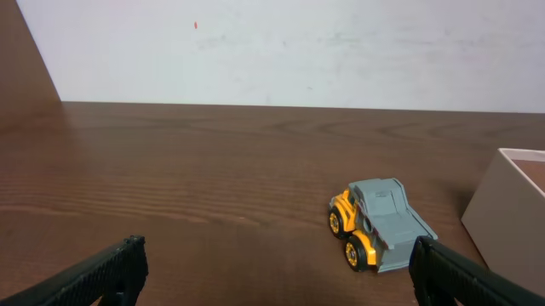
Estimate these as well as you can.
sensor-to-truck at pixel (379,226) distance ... 24.1 cm
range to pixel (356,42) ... 53.2 cm
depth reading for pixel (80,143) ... 49.4 cm
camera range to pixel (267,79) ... 59.1 cm
